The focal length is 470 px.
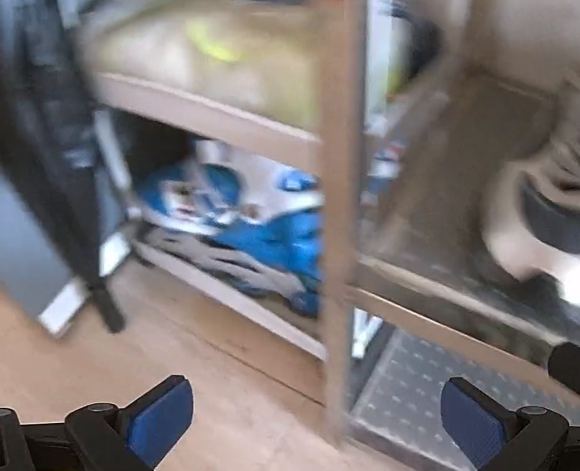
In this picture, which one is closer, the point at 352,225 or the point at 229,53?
the point at 352,225

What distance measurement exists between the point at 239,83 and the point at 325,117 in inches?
6.16

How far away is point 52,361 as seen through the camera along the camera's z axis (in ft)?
1.96

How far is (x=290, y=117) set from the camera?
1.018ft

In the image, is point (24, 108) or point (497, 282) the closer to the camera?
point (497, 282)

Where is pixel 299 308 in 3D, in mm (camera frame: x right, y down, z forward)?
(11, 82, 528)

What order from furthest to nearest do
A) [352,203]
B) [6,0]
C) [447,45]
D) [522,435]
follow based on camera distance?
[447,45] → [6,0] → [352,203] → [522,435]

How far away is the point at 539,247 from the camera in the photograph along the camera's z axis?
0.705ft

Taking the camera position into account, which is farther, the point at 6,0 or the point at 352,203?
the point at 6,0

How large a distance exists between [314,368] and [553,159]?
0.40 metres

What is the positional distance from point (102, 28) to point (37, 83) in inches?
3.25

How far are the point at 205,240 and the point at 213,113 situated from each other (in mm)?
236

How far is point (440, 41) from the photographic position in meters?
0.40

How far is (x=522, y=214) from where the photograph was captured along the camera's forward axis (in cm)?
22.9

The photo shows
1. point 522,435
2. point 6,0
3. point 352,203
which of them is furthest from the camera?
point 6,0

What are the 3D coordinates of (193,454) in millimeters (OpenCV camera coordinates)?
(-116, 253, 503)

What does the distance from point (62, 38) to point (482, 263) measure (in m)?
0.38

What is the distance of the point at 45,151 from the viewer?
0.39 metres

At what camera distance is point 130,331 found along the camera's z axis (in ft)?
2.05

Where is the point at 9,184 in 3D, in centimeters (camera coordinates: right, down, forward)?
(-29.0, -5.9, 42.6)

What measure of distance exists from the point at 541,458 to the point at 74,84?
16.95 inches

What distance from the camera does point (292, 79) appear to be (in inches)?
11.91

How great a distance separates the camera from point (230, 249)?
1.777 feet
